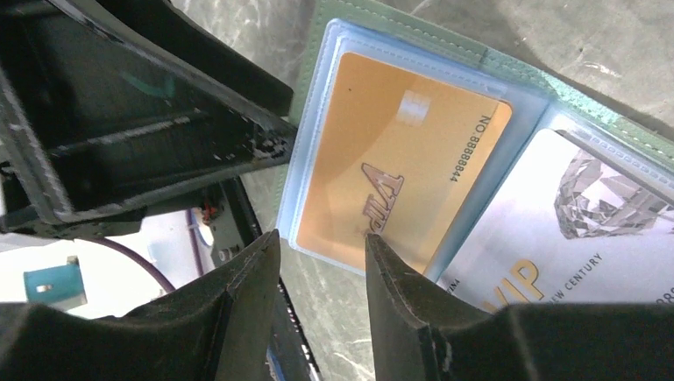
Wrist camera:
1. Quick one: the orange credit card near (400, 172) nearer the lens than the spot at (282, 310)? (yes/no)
yes
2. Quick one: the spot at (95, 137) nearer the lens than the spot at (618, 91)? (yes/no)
no
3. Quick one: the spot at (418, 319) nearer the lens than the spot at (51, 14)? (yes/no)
yes
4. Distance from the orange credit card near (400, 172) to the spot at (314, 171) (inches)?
1.2 inches
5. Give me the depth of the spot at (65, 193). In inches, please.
4.7 inches
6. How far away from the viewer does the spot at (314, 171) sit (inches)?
5.3 inches
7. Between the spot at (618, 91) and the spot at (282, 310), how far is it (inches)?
10.0 inches
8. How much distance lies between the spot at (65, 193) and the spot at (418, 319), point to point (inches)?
4.5 inches
